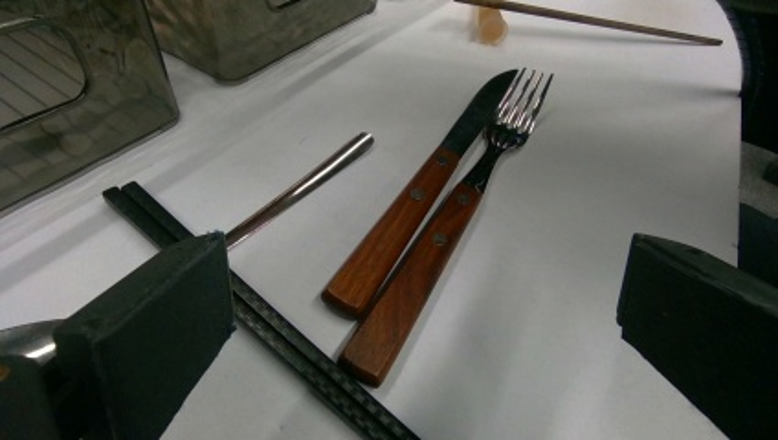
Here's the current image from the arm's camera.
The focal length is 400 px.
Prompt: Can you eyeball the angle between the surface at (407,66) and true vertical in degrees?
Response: 90

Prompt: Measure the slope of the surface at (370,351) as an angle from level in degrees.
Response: 1

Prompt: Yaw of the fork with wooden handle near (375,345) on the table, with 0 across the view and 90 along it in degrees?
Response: 60

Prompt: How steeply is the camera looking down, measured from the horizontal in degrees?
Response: 51

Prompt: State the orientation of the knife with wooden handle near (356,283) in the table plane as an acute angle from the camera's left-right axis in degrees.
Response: 62

